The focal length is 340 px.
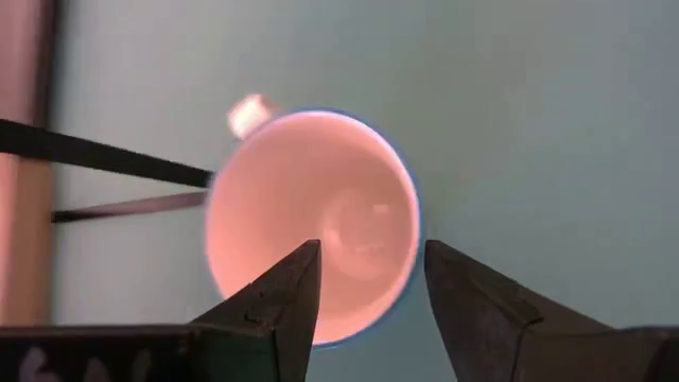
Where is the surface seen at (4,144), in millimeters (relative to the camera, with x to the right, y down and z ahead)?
(-106, -16, 107)

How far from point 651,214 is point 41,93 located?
1.580 ft

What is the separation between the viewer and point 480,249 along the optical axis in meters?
0.196

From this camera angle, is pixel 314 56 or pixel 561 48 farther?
pixel 314 56

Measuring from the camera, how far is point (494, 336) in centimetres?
6.7

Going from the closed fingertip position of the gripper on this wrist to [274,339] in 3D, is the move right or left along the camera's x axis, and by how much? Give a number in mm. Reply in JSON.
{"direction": "left", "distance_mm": 21}

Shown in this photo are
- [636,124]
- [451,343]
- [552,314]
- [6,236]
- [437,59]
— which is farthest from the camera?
[6,236]

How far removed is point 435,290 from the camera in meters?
0.095

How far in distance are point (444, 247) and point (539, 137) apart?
135mm

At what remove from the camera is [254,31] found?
0.268 meters

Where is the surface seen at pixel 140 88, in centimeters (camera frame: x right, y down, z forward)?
(-17.7, -9.3, 29.9)

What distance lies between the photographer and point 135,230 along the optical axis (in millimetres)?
279

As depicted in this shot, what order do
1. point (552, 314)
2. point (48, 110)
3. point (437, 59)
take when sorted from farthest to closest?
point (48, 110) → point (437, 59) → point (552, 314)

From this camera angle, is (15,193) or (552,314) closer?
(552,314)

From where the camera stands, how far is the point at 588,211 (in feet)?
0.594

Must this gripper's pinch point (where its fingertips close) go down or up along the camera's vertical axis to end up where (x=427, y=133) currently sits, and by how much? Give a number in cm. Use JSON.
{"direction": "up", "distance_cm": 5.7}

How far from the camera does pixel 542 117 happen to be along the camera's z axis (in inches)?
7.65

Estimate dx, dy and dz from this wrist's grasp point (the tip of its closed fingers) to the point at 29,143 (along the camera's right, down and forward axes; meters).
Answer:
(-0.113, -0.036, 0.002)

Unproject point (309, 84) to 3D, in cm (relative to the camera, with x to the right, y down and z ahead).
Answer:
(-2.4, -7.9, 24.5)

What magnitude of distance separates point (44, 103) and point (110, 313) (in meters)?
0.214

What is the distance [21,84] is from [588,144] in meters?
0.472

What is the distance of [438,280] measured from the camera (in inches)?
3.63

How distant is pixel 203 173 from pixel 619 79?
0.233 m

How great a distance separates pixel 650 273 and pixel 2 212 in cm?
48.1

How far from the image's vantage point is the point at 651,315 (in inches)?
6.57

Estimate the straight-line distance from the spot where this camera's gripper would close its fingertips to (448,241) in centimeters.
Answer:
10.6

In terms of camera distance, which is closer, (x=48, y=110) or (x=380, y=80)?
(x=380, y=80)
